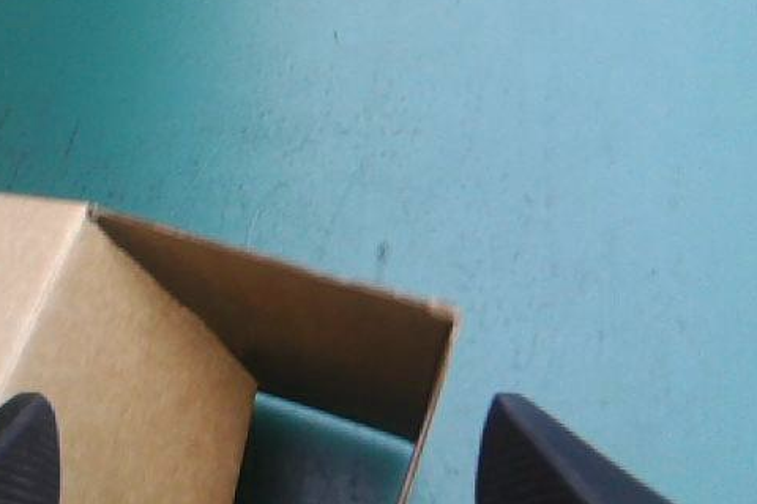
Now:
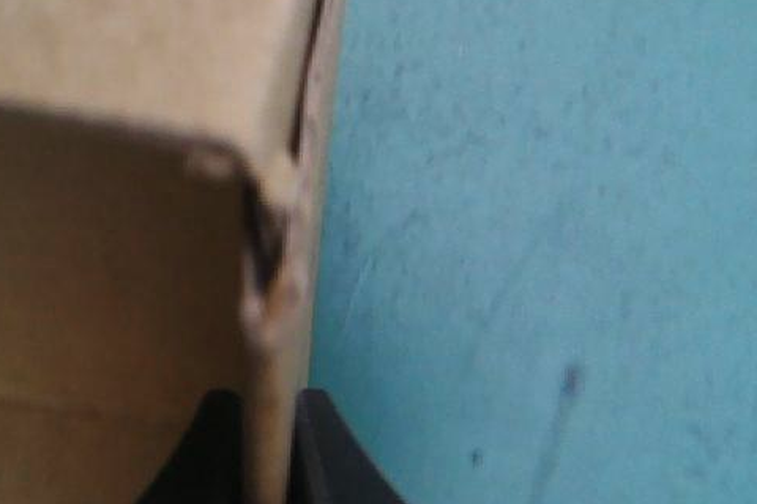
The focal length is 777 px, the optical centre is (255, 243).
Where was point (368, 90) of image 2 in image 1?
[246, 126]
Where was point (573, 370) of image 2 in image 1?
[382, 246]
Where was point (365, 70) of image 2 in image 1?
[243, 117]
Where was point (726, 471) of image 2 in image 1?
[483, 286]
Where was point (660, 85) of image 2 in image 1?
[403, 99]
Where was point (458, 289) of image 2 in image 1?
[310, 216]
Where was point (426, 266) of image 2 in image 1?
[290, 208]
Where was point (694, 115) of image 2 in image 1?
[425, 110]
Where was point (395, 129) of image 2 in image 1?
[263, 143]
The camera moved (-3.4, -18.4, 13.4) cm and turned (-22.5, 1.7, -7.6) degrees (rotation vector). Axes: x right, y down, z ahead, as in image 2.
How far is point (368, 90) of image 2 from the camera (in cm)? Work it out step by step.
Same point in image 1: (246, 126)
Lens distortion: small
Without the rotation = (246, 126) rotated by (22.5, -1.7, 7.6) degrees = (260, -226)
Parallax in y = -226 − 90 = -316 px
Pixels from centre = -226 − 243 = -469 px
Depth = (focal length × move down − pixels from centre × move ahead) ÷ parallax = (777 × (-18.4) − (-469) × 13.4) ÷ (-316) = (-14296.8 − (-6284.6)) ÷ (-316) = -8012.2 ÷ (-316) = 25.4 cm
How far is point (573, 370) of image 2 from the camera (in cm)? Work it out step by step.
Same point in image 1: (382, 246)
Lens distortion: small
Without the rotation = (382, 246) rotated by (22.5, -1.7, 7.6) degrees = (387, -56)
Parallax in y = -56 − 370 = -426 px
Pixels from centre = -56 − 243 = -299 px
Depth = (focal length × move down − pixels from centre × move ahead) ÷ parallax = (777 × (-18.4) − (-299) × 13.4) ÷ (-426) = (-14296.8 − (-4006.6)) ÷ (-426) = -10290.2 ÷ (-426) = 24.2 cm
